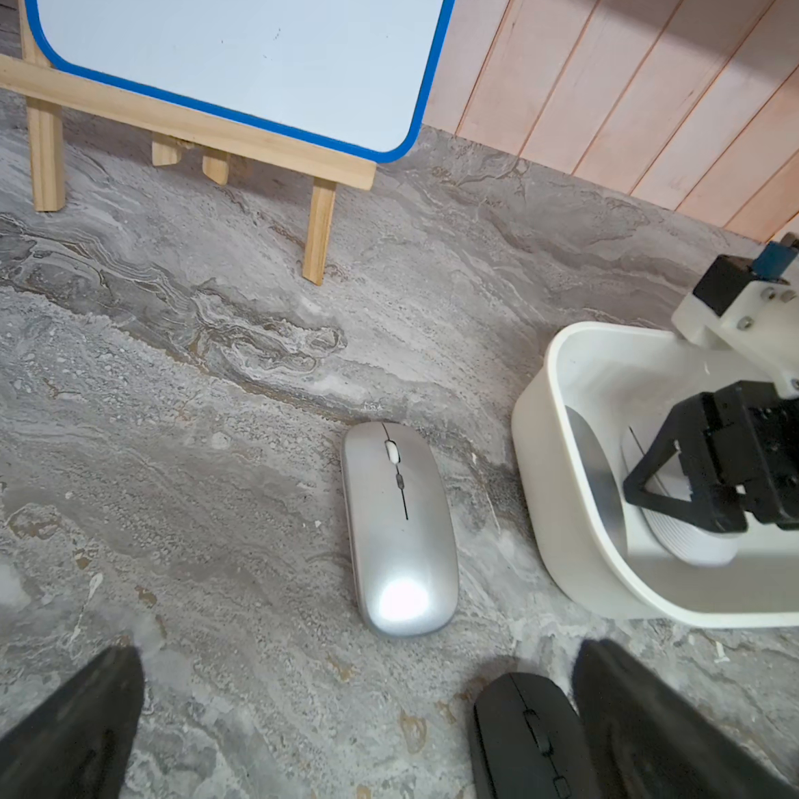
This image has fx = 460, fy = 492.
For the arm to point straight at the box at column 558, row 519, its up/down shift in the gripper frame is 0.08 metres down.
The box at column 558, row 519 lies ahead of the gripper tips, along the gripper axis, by 0.13 metres.
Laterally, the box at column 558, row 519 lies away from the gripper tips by 0.11 metres right.
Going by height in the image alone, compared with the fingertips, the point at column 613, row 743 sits lower.
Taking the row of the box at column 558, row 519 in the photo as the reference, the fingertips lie below it.
